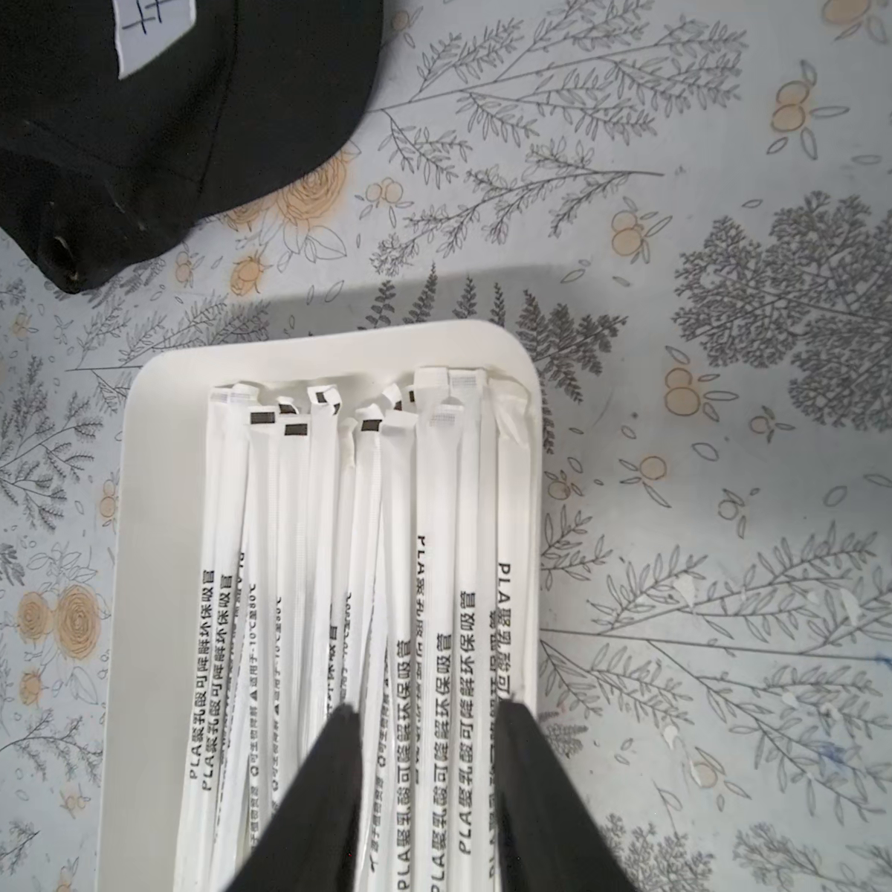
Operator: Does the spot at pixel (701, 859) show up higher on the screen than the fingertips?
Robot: no
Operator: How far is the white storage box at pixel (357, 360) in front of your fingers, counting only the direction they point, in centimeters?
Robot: approx. 13.1 centimeters
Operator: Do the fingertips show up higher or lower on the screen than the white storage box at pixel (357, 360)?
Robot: lower
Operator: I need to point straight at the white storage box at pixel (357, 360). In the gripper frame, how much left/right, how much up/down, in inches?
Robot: left by 1.2 inches; up by 1.1 inches
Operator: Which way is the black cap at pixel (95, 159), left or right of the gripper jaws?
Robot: left
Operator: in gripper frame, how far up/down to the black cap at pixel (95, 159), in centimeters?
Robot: up by 9.5 centimeters
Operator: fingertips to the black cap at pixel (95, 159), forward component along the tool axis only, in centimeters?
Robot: approx. 18.6 centimeters
